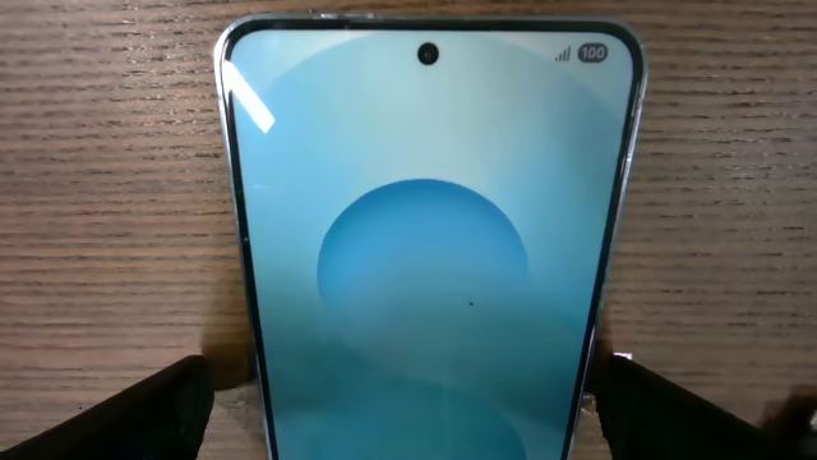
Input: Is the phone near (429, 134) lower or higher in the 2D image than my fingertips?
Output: higher
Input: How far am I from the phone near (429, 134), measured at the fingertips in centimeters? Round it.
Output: approx. 6 cm
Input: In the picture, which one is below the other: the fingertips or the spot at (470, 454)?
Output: the spot at (470, 454)
